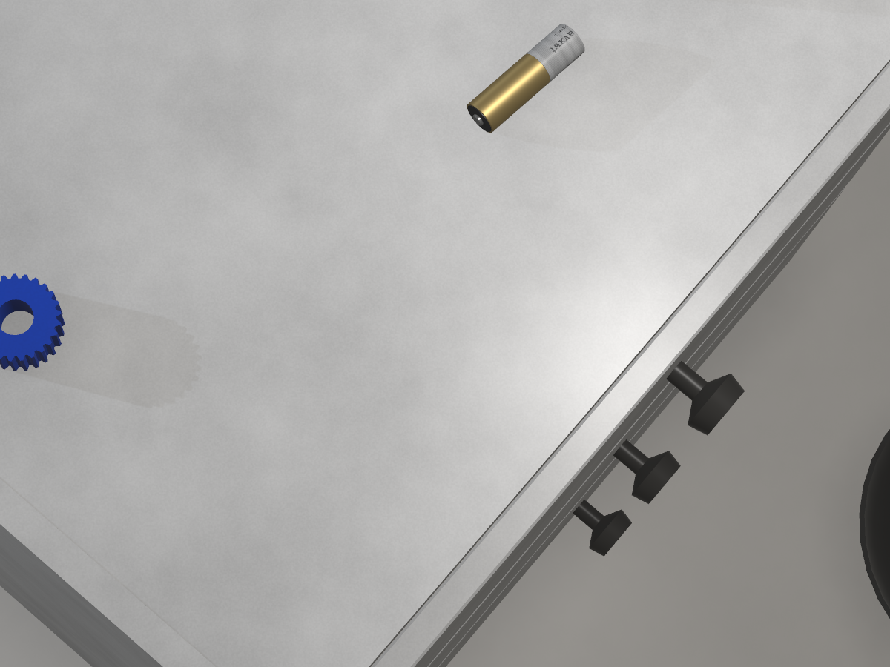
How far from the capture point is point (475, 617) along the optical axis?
1.067 meters

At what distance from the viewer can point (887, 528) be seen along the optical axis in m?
1.319

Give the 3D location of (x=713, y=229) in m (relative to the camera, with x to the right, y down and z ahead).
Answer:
(0.103, -0.040, 0.874)

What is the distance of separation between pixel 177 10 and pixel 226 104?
0.043 metres

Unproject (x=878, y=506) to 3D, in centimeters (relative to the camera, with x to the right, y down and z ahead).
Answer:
(25.0, 10.0, 131.3)

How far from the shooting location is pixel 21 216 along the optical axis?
85.5 cm

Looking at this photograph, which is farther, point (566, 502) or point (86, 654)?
point (86, 654)

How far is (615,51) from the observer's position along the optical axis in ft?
2.919

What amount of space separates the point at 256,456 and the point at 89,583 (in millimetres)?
76

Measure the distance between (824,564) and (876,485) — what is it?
5.9 cm

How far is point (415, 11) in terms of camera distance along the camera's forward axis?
2.914 ft

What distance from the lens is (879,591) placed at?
4.189 ft

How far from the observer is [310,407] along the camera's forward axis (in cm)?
84.4

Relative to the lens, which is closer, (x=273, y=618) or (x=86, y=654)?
(x=273, y=618)

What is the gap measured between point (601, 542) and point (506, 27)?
1.363 ft

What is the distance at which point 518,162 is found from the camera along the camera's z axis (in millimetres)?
875

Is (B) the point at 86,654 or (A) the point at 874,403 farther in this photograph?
(A) the point at 874,403
